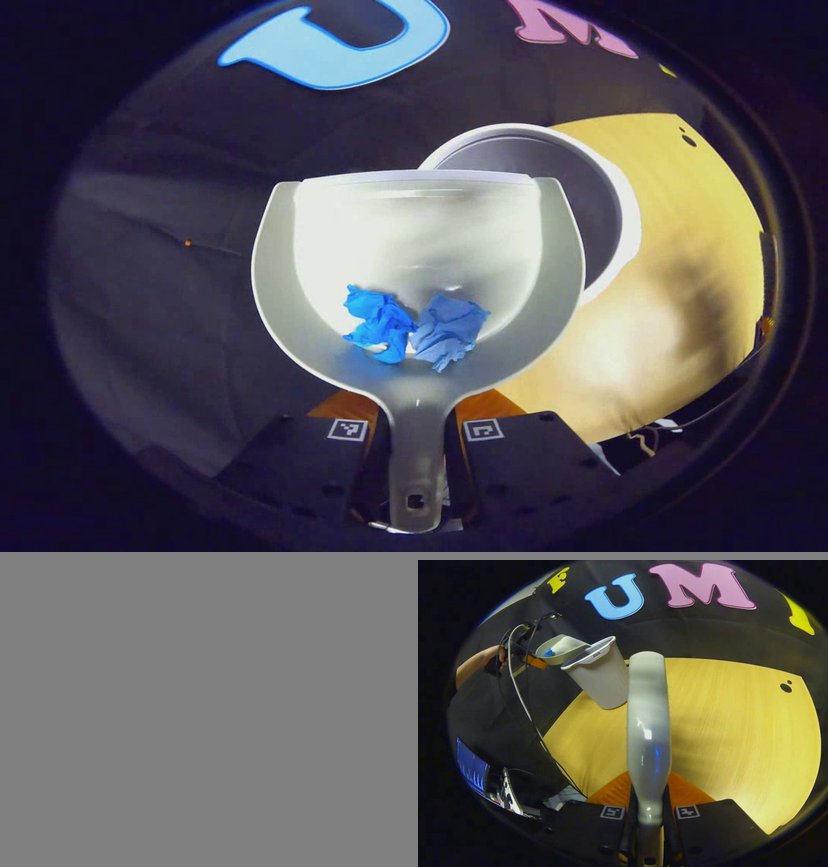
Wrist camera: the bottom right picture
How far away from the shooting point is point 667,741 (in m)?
0.085

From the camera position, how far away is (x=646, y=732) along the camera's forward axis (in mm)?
86

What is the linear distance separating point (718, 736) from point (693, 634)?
450 mm

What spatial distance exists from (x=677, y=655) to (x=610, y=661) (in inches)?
14.47

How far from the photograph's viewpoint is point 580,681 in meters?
0.403

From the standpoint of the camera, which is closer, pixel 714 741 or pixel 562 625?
pixel 714 741

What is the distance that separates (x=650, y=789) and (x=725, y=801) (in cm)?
5.3

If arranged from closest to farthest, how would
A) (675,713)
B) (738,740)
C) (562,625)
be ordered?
1. (738,740)
2. (675,713)
3. (562,625)

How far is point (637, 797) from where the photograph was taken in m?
0.082

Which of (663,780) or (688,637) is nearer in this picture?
(663,780)

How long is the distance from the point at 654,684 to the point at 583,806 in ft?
0.354

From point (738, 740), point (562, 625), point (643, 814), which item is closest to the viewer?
point (643, 814)

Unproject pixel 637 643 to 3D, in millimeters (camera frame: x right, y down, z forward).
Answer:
(58, -404, 614)

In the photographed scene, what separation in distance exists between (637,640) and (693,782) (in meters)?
0.693

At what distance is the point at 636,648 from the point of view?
645mm

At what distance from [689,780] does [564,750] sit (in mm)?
429

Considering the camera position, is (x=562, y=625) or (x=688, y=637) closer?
(x=688, y=637)

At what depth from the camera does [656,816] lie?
6.9 centimetres

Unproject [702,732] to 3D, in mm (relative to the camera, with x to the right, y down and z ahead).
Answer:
(194, 54, 292)

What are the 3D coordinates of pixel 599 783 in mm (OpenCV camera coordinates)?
(-68, 210, 319)

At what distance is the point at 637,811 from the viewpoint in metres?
0.067

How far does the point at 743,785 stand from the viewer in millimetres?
161

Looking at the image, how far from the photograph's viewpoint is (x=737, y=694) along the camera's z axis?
30.7 cm
